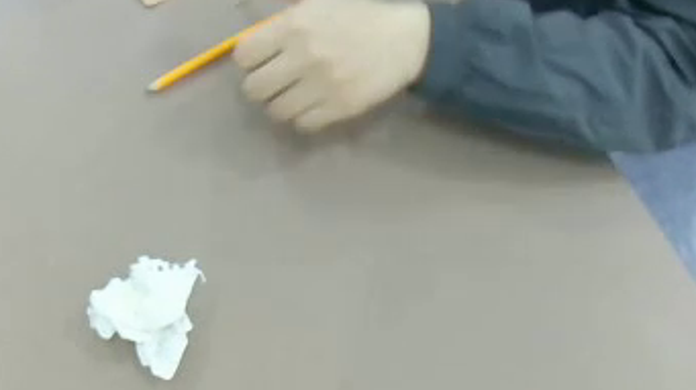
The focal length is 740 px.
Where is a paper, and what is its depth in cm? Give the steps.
Pixel: (137, 307)
Edge pixels: (90, 297), (191, 322)
Span in the image = √((191 − 90)² + (322 − 297)²) = 104 px
Physical span ≈ 6.6 cm
Distance = focal length × physical span / span in the image = 740 × 6.6 / 104 = 47.0 cm
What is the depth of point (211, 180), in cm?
50.9
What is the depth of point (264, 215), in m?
0.504
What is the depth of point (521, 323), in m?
0.494
